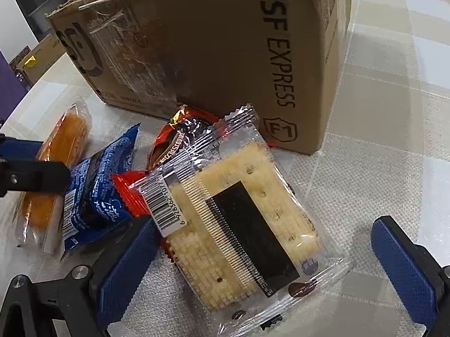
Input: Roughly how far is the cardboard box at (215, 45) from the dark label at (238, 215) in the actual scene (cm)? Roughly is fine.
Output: Around 7 centimetres, point to point.
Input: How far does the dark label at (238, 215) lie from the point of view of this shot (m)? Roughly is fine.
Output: Looks like 0.10 metres.
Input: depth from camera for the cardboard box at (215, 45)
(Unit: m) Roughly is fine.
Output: 0.10 metres from the camera.
